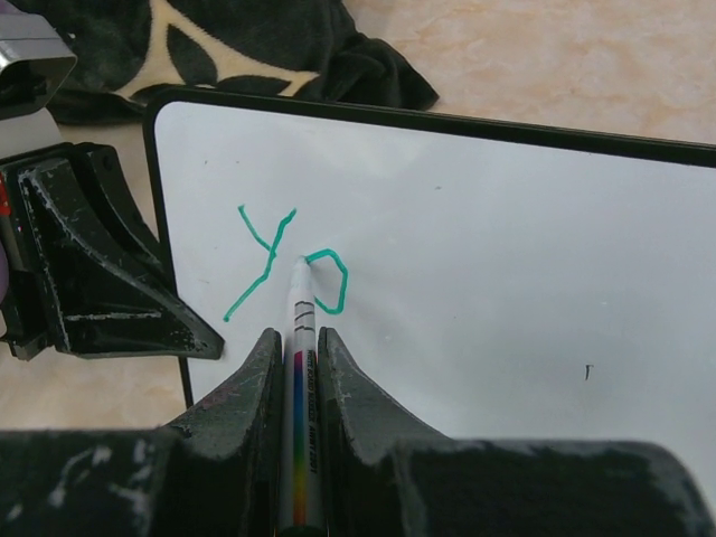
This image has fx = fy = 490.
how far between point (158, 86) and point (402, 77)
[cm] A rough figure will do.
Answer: 20 cm
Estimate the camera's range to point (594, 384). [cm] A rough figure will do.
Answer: 19 cm
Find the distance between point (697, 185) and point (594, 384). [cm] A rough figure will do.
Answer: 8 cm
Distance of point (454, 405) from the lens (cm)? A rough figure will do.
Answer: 21 cm
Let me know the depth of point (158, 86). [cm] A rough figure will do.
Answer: 36 cm
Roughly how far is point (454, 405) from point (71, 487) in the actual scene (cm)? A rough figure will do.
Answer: 20 cm
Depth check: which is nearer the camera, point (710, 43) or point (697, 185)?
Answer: point (697, 185)
